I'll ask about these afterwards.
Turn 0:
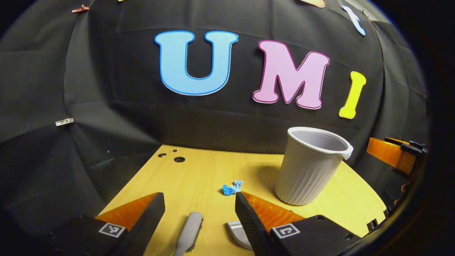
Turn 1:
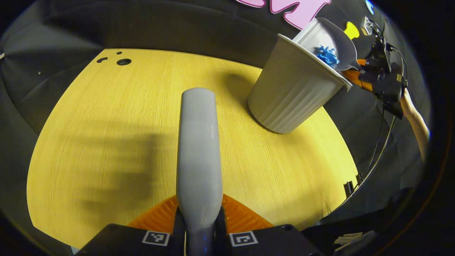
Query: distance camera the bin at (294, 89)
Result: 30.4cm
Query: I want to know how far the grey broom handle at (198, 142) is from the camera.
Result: 12.2cm
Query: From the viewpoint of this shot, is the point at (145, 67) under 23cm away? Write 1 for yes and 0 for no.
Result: 0
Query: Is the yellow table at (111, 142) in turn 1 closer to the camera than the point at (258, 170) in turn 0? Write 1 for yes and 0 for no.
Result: 1
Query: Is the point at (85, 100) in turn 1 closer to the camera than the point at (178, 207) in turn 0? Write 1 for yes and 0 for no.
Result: 1
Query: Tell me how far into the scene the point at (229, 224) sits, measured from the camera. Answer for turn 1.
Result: 8.8cm
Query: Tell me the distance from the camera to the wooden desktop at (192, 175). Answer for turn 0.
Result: 58.5cm
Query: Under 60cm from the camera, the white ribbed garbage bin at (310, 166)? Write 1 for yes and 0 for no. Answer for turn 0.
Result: 1
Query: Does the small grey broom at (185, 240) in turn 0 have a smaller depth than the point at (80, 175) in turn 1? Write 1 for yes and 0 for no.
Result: 0
